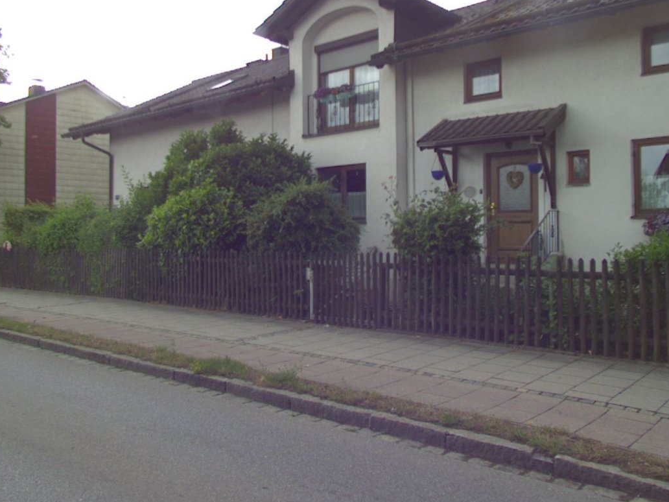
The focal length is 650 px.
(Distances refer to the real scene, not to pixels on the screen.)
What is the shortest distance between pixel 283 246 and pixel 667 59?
6.85 m

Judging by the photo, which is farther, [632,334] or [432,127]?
[432,127]

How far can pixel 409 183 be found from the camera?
44.6ft

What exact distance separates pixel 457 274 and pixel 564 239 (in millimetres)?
4275

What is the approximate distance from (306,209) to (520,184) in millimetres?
4436

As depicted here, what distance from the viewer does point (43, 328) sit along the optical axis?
29.4ft

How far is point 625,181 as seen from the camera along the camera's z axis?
11.0m

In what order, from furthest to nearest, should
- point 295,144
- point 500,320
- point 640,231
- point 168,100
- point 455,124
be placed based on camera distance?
point 168,100
point 295,144
point 455,124
point 640,231
point 500,320

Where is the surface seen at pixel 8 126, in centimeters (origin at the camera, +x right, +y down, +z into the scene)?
(-1316, -485, 2511)

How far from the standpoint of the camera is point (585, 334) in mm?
7130

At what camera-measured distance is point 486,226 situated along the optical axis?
27.9ft

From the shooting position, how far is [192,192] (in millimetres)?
11549

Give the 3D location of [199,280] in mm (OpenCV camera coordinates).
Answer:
(-2360, 498, 11197)

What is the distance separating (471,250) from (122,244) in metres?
7.75

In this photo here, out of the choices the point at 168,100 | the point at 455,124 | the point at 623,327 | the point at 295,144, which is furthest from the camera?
the point at 168,100

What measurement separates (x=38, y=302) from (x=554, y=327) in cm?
1011

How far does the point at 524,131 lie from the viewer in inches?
433

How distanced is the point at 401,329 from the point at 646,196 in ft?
15.1

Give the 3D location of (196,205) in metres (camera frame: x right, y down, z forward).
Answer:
(-2.48, -0.78, 11.41)

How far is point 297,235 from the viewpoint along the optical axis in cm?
1012

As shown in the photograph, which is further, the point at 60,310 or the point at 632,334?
the point at 60,310

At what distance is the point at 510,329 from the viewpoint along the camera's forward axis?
763cm

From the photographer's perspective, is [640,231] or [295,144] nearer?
[640,231]
